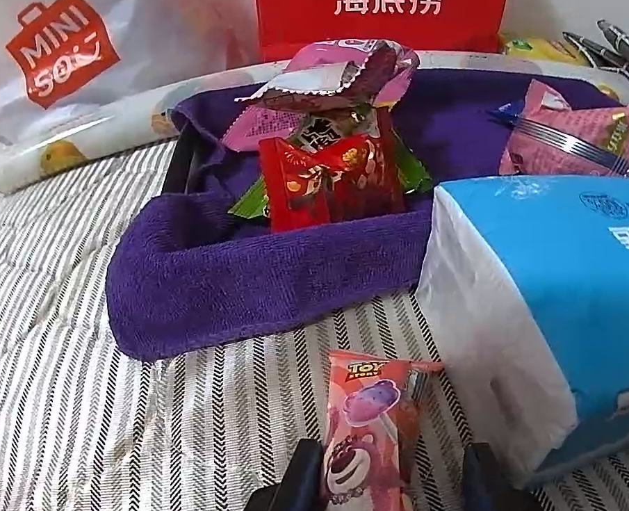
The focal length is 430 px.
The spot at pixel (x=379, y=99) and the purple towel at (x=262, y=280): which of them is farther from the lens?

the spot at pixel (x=379, y=99)

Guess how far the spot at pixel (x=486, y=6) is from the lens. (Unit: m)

0.332 m

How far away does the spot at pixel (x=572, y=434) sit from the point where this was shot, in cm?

6.9 cm

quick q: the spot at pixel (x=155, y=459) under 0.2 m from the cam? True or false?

true

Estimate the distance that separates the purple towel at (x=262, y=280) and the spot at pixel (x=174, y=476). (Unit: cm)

7.1 cm

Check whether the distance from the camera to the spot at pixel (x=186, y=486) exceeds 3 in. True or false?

true

